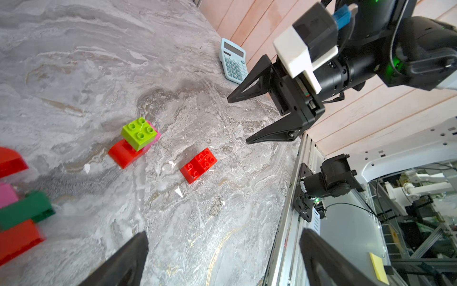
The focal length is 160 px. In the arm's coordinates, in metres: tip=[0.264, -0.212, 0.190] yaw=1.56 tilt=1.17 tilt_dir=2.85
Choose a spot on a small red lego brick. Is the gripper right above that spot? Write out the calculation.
Small red lego brick: at (122, 153)
Spot straight below the gripper: (153, 254)
Offset right in the image ≈ -0.076 m
Offset up in the image ≈ 0.113 m
Image right, in the arm's axes = (cos(yaw), sin(yaw)) = (cos(1.56), sin(1.56)) = (0.011, 1.000)
Image up, in the arm's axes = (-sin(yaw), cos(yaw)) = (-1.000, 0.011)
Move = offset right × image right + offset up × image up = -0.076 × (0.011, 1.000) + 0.113 × (-1.000, 0.011) = (-0.114, -0.075) m
Target = tip + move = (0.264, -0.212) + (-0.114, -0.075) = (0.150, -0.287) m
Length of the move = √((-0.114)² + (-0.075)²) = 0.136 m
Lined up (within 0.02 m)? 0.136 ≥ 0.02, so no
